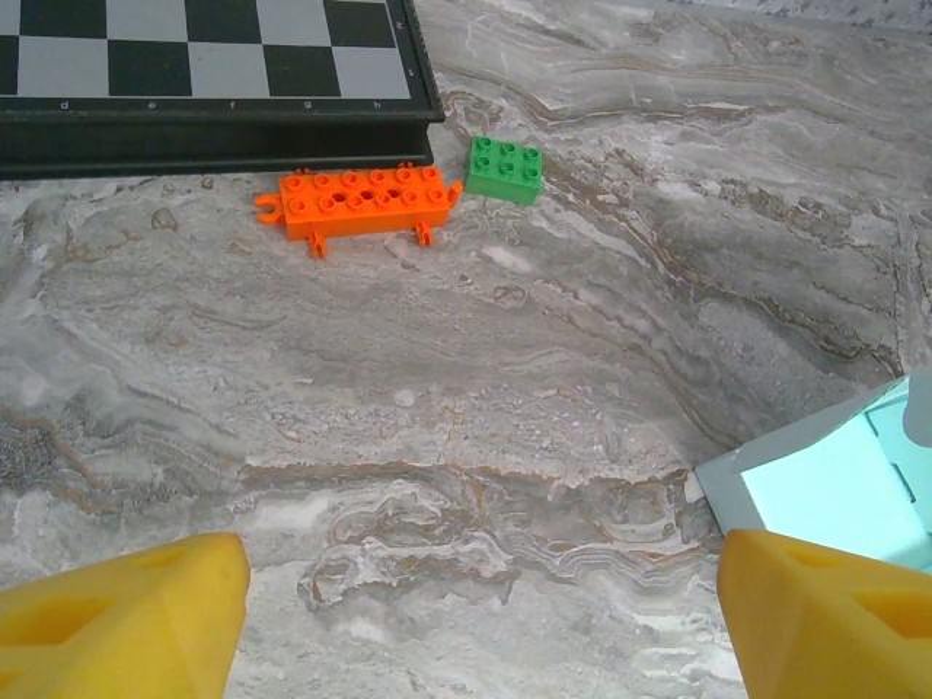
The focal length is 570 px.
How far would the fingers have to move in a straight line to touch the green brick? Roughly is fine.
311 millimetres
Tell me the sideways distance I'd have to cover to line up with the checkered board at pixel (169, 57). Roughly is fine.
left 172 millimetres
How far in front of the end effector tip, along its axis, is the checkered board? Roughly is fine.
280 millimetres
